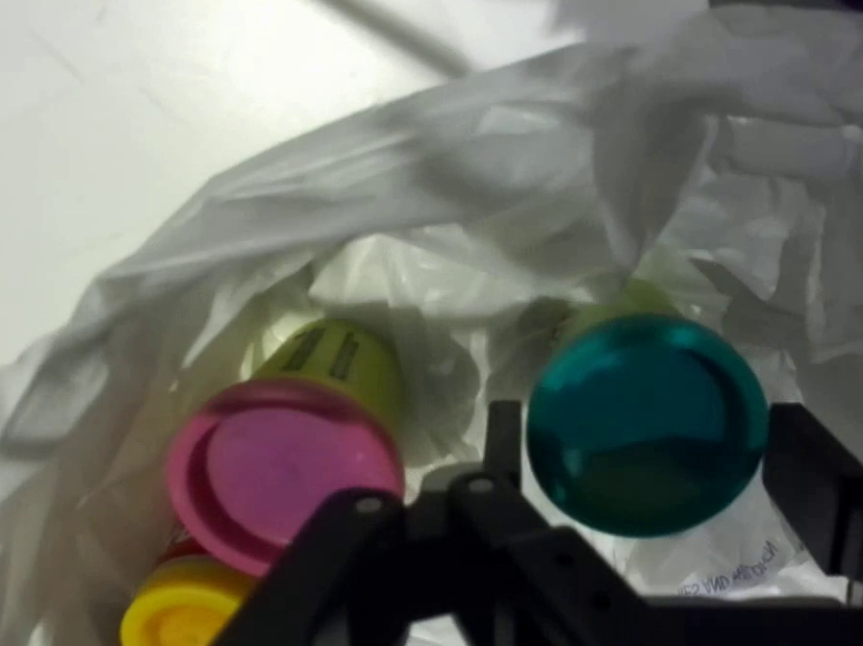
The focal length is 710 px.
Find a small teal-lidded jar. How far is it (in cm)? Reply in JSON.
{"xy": [646, 405], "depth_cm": 15.1}
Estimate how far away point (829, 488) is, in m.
0.13
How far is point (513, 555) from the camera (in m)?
0.10
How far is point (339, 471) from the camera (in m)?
0.16
